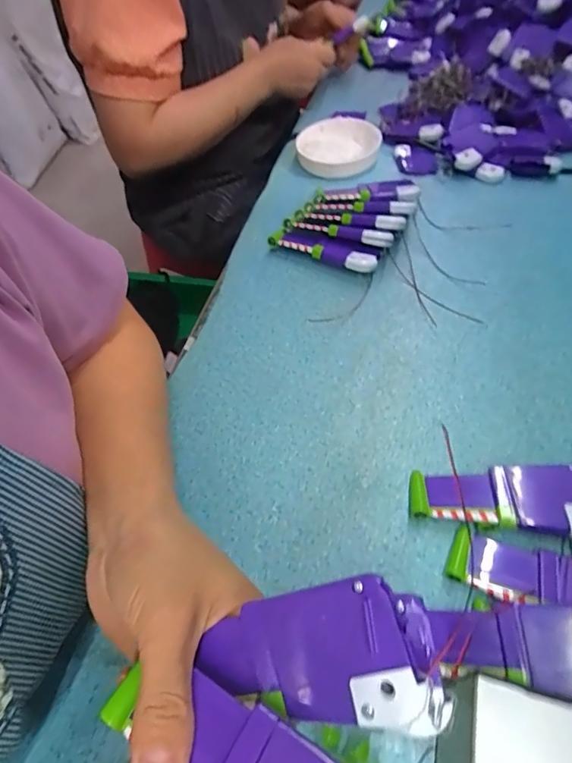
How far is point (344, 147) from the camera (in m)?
0.575
